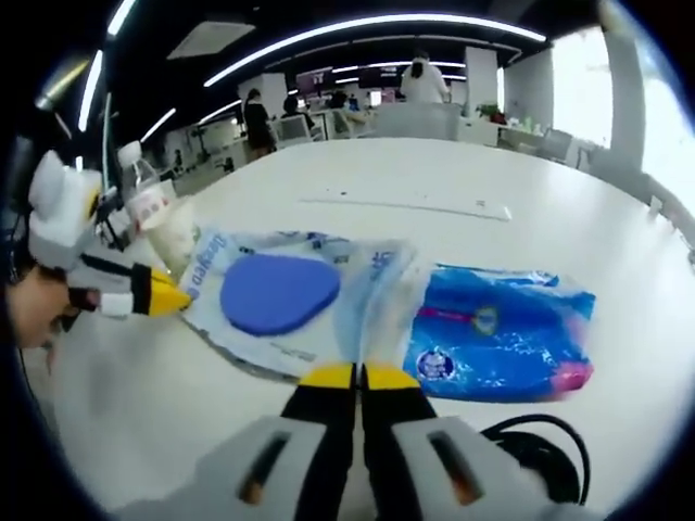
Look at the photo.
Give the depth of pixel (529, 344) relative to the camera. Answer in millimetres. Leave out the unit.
101

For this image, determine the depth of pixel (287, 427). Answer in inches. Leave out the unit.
2.3

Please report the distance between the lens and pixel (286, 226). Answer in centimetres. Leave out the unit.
27.2

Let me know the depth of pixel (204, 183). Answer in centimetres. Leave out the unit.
375.8

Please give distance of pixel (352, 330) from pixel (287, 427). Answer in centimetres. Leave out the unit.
7.9

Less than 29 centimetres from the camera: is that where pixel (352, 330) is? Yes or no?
Yes.

